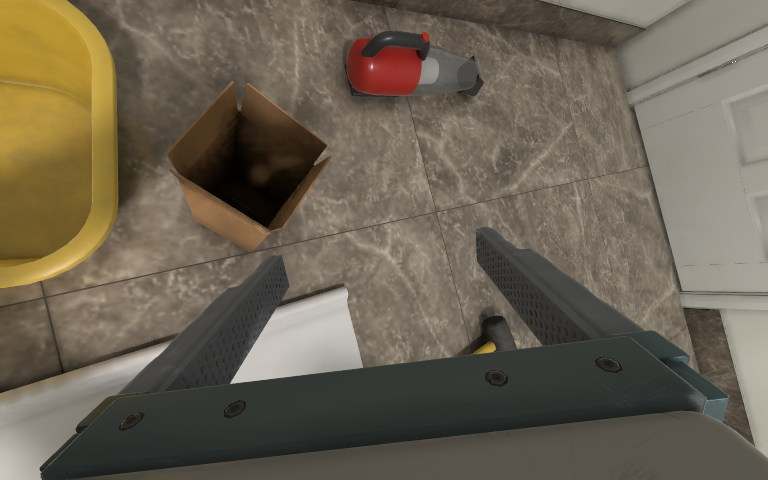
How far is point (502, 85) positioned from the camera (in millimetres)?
897

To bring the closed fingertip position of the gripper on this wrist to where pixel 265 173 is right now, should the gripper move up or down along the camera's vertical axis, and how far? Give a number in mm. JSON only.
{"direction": "up", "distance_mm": 111}

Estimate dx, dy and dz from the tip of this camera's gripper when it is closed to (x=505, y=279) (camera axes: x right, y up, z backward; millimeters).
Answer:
(65, -8, 51)

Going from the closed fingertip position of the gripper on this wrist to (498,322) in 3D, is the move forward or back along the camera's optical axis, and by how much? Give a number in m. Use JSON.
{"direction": "forward", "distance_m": 0.498}

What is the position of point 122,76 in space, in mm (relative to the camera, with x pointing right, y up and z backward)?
(-402, 251, -473)

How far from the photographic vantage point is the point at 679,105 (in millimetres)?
1145

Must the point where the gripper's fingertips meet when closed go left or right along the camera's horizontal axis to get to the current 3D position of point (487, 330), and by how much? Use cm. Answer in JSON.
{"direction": "right", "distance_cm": 24.2}

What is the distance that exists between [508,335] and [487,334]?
4.6 cm

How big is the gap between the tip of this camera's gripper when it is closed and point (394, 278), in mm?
448

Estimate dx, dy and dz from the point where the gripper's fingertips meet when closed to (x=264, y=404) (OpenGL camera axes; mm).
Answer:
(-24, -25, 139)

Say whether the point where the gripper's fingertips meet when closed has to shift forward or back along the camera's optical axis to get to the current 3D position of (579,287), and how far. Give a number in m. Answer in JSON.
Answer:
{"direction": "back", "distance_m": 0.091}

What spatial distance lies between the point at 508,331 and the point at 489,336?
0.04 metres

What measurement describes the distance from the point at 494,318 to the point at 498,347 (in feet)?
0.22

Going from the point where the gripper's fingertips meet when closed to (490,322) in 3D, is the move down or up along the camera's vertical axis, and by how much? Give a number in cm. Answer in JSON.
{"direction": "down", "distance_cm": 18.1}

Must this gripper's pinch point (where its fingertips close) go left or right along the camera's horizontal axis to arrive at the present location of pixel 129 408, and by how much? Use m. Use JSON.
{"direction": "left", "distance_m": 0.058}

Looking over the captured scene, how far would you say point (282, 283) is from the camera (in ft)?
0.66

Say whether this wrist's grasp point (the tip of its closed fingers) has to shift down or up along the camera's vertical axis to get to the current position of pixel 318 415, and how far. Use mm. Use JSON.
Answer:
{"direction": "down", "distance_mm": 24}

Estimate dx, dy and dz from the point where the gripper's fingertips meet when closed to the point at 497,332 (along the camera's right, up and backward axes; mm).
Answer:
(261, -198, -493)

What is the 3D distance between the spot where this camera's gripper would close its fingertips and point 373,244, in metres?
0.43

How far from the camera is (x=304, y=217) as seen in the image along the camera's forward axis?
22.73 inches
